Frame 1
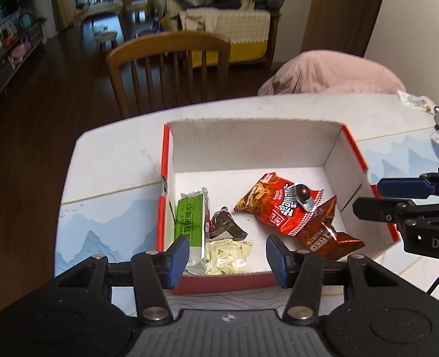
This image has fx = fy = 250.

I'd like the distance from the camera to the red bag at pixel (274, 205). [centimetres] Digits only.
33

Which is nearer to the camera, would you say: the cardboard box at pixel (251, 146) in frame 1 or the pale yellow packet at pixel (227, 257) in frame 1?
pale yellow packet

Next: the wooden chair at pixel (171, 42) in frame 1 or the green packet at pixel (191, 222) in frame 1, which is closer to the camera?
green packet

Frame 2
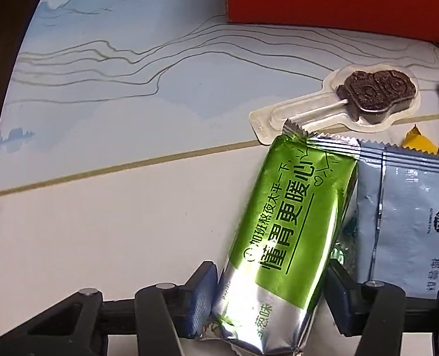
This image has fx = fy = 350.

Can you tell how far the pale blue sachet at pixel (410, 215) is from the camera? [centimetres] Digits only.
14

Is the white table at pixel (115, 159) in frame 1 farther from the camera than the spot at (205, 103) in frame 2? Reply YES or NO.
YES

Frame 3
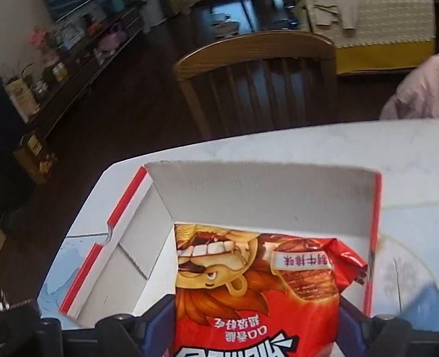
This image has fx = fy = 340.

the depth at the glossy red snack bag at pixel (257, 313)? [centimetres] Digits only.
12

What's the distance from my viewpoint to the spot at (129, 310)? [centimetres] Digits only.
39

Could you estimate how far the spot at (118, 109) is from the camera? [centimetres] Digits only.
267

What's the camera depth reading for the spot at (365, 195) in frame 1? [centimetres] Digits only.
30

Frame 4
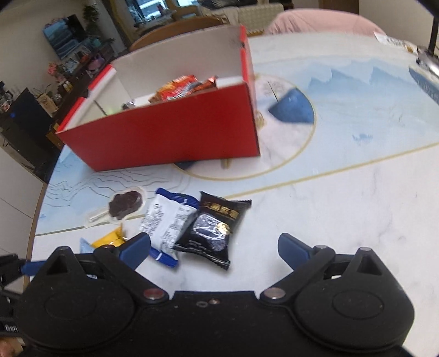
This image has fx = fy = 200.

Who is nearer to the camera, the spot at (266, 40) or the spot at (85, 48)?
spot at (266, 40)

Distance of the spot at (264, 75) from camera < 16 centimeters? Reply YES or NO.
NO

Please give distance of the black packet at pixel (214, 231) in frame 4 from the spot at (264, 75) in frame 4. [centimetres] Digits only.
31

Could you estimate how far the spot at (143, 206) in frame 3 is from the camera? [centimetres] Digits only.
42

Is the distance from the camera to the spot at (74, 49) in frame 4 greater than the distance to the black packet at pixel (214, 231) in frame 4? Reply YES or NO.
YES

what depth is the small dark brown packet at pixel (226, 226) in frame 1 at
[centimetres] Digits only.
32

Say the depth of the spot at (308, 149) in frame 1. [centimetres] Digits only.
40

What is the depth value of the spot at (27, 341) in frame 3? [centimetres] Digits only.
7

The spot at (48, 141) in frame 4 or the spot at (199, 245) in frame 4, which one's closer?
spot at (199, 245) in frame 4

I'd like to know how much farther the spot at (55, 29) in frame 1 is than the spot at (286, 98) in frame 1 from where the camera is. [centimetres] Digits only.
246

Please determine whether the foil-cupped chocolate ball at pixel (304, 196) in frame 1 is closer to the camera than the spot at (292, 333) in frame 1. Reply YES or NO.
NO

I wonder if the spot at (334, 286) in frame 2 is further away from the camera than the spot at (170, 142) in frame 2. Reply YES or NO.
NO

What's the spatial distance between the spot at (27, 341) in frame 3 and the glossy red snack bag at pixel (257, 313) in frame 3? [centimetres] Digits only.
8

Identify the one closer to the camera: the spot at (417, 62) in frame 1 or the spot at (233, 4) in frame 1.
spot at (417, 62) in frame 1

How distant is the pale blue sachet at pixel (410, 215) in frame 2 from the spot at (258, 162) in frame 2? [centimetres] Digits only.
9

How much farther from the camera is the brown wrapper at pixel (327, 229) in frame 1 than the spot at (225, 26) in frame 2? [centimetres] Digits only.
5

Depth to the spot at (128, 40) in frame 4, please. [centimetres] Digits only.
343

